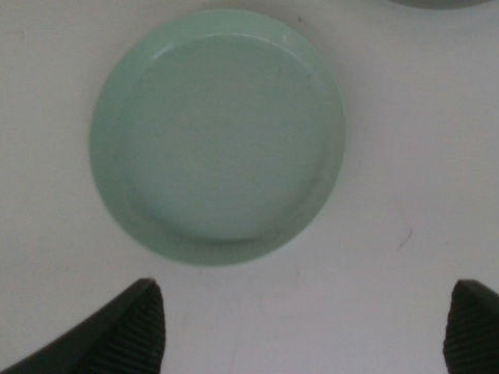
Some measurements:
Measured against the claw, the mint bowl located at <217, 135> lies left.
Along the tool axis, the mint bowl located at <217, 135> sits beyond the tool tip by 243 mm.
